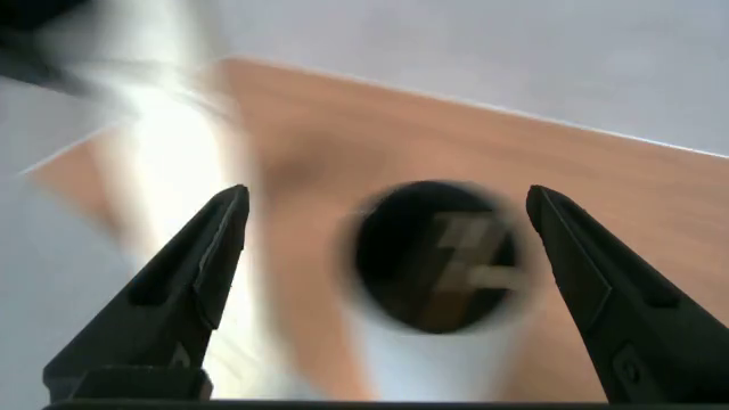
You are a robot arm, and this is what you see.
[request] Estimate the distance from the camera to the point at column 505, row 137.
A: 20.4 cm
B: 69.1 cm
C: 46.0 cm
D: 30.6 cm
[reply] B
[request] Estimate the distance from the camera to the point at column 509, row 371.
A: 25.8 cm
B: 39.5 cm
[reply] B
[request] Estimate the distance from the camera to the point at column 278, row 101.
A: 54.3 cm
B: 31.7 cm
C: 92.9 cm
[reply] C
[request] Estimate the distance from the camera to the point at column 390, row 75.
A: 22.0 cm
B: 42.2 cm
C: 81.1 cm
D: 11.4 cm
[reply] C
[request] Estimate the distance from the camera to the point at column 334, row 375.
A: 41.7 cm
B: 71.9 cm
[reply] A
[request] Estimate the distance from the camera to the point at column 519, row 365.
A: 39.8 cm
B: 7.1 cm
C: 12.6 cm
D: 22.4 cm
[reply] A
[request] Is the point at column 125, row 235 at less than 50 cm from the camera?
A: No
B: Yes
[reply] A
